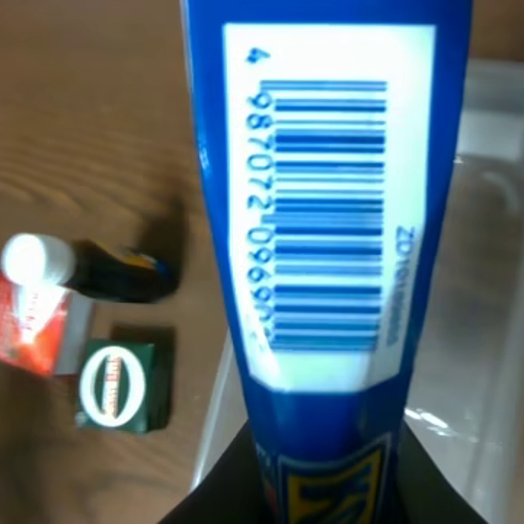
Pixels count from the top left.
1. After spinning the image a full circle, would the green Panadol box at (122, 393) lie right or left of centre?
Left
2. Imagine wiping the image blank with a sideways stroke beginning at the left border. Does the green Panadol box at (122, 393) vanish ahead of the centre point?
Yes
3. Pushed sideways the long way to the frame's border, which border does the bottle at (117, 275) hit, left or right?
Right
